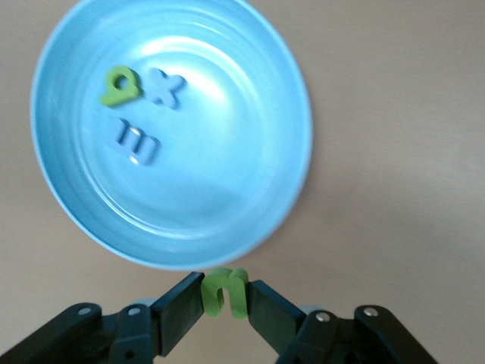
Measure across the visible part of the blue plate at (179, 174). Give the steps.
Physical size ≈ 19.7 cm
Edges: (33, 134), (311, 134)
Size in pixels = 311 - 33 = 278 px
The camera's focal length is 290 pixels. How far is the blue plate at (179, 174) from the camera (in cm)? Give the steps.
Depth = focal length * physical size / size in pixels = 290 * 19.7 / 278 = 20.6 cm
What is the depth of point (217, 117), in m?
0.21
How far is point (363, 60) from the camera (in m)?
0.20
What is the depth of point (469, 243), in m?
0.21
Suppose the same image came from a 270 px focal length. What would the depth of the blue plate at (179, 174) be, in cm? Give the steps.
Depth = focal length * physical size / size in pixels = 270 * 19.7 / 278 = 19.1 cm
